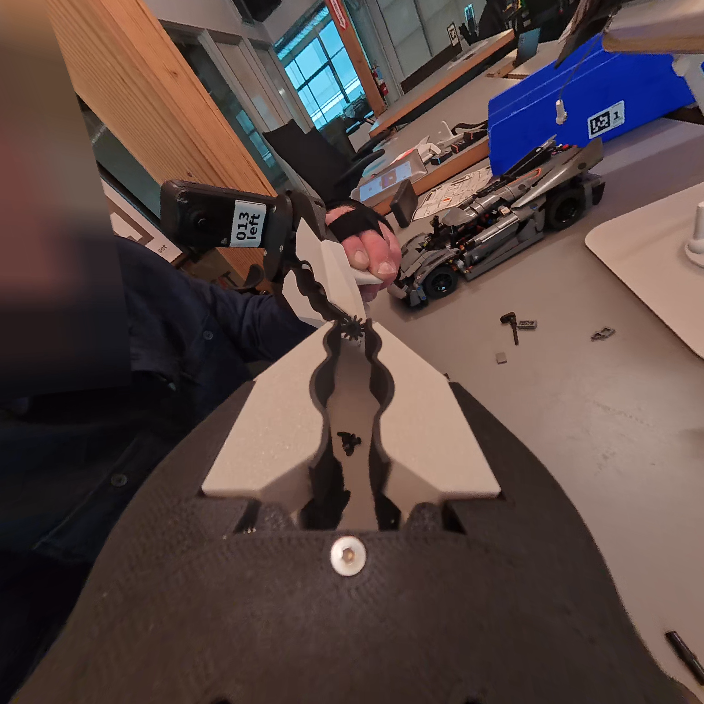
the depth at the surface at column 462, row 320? About 35.0 centimetres.
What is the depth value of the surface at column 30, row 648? About 19.8 centimetres.
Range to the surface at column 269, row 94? About 435.2 centimetres.
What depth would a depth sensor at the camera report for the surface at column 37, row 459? About 22.4 centimetres.
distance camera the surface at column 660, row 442 About 18.1 centimetres.
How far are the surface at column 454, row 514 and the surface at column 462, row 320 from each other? About 31.8 centimetres.
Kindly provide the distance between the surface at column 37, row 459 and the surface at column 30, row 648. About 12.2 centimetres.
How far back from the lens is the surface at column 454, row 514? About 6.0 centimetres.
